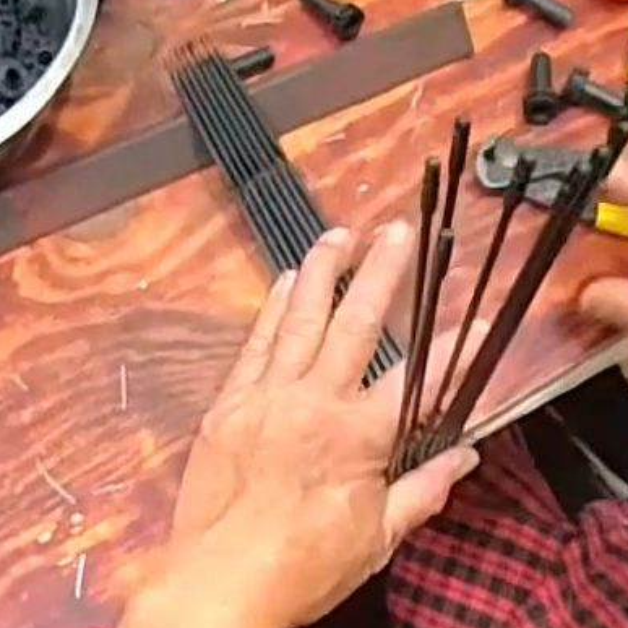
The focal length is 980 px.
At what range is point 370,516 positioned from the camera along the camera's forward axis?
15.34 inches

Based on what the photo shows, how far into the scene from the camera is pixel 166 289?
0.456 metres

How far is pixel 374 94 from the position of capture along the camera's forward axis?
50.0cm

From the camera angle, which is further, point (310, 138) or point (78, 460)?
point (310, 138)

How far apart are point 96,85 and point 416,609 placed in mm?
353

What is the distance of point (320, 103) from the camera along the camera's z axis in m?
0.495

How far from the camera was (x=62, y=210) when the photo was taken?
1.546 ft

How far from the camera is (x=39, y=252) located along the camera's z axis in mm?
462

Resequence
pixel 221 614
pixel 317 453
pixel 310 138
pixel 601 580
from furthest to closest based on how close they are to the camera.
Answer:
pixel 601 580, pixel 310 138, pixel 317 453, pixel 221 614

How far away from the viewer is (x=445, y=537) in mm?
594

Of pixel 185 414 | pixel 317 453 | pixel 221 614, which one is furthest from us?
pixel 185 414

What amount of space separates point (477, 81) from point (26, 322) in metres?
0.255

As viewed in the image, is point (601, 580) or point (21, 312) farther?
point (601, 580)

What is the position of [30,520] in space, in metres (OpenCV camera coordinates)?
(-0.119, 0.086, 0.411)

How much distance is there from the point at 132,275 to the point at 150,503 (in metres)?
0.109

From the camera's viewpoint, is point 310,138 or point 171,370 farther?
point 310,138

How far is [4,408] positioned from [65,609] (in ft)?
0.305

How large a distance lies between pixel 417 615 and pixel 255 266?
25.6 centimetres

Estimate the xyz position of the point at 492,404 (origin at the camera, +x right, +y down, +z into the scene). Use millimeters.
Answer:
(79, 40, 438)

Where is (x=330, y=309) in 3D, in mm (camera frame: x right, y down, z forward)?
(7, -2, 422)

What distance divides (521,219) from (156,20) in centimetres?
22.0

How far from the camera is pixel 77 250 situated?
1.517 feet

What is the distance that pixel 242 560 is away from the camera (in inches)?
14.20
